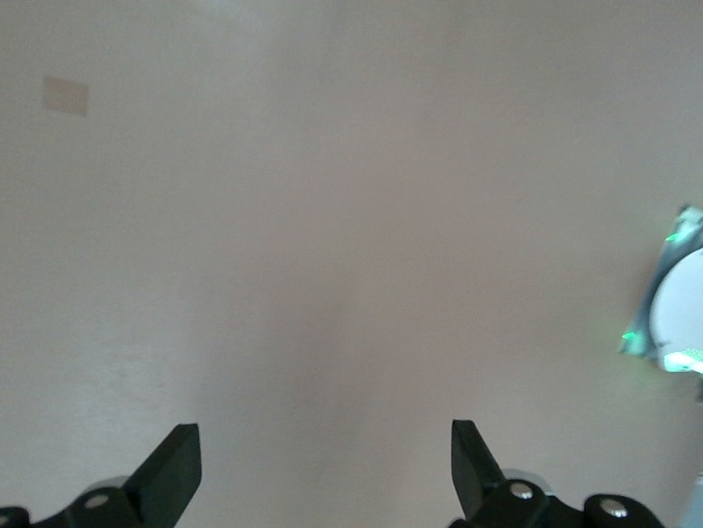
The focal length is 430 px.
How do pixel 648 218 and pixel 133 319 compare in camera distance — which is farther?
pixel 648 218

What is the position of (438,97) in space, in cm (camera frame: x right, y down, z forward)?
(7.8, -15.9, 39.4)

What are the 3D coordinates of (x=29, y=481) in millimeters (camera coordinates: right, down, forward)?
(-290, 189, 377)

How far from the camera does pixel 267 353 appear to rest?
408mm

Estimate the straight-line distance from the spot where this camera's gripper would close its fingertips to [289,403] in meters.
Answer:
0.278

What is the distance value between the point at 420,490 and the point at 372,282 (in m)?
0.264

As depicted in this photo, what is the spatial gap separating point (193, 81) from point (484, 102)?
10.36 inches

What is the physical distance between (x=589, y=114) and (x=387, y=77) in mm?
225

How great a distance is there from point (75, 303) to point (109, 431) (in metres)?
0.125

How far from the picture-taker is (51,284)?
0.346 meters

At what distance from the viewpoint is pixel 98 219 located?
0.344m

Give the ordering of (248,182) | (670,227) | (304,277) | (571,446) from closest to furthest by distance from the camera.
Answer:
(248,182), (304,277), (670,227), (571,446)

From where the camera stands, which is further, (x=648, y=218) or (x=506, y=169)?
(x=648, y=218)

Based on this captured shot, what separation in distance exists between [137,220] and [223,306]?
0.102 metres

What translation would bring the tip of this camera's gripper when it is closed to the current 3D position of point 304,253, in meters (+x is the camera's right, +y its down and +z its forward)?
(-0.036, -0.076, 0.231)

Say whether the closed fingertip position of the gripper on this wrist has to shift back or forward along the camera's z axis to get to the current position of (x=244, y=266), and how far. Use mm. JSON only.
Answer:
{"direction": "forward", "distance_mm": 219}

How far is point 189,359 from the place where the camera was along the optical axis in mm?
390

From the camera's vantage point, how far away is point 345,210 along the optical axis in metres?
0.396

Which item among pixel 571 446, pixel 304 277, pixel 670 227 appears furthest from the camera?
pixel 571 446

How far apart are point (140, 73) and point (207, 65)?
0.051 meters

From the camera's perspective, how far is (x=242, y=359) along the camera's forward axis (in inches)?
15.86

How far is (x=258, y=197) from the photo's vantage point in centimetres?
37.3

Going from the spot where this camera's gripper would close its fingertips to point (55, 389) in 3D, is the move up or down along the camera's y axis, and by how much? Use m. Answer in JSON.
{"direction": "down", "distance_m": 0.043}

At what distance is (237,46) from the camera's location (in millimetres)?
341

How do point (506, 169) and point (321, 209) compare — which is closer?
point (321, 209)

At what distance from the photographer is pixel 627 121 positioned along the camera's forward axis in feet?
1.489

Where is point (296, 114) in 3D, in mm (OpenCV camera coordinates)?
(-51, -132, 365)
